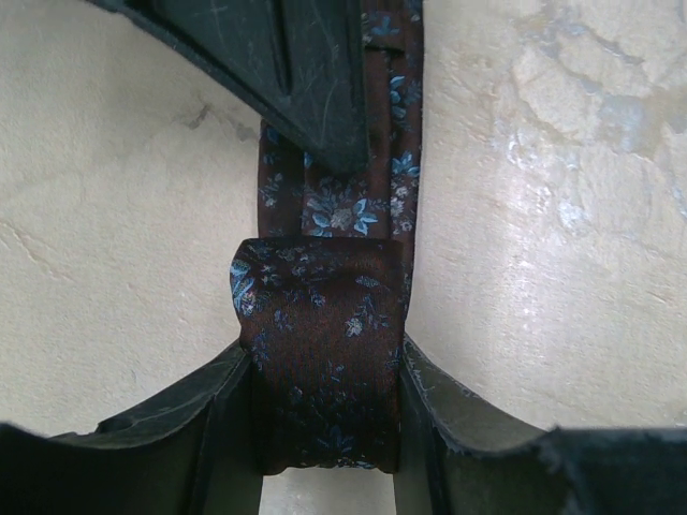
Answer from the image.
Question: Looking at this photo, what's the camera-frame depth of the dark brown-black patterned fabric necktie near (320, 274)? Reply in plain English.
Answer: The distance between the lens and the dark brown-black patterned fabric necktie is 125 mm.

